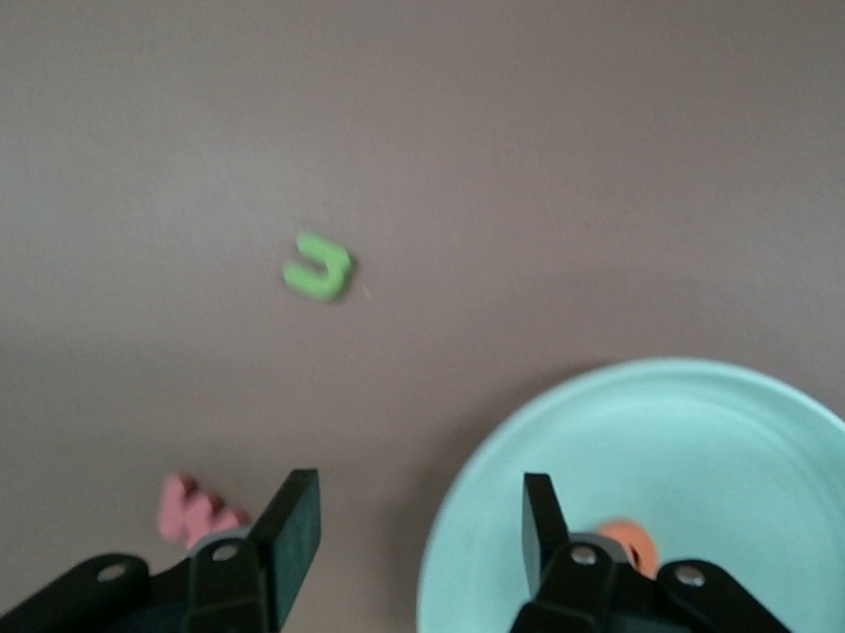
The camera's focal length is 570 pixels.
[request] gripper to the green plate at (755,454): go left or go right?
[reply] Right
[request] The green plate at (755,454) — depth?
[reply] Approximately 23.3 cm
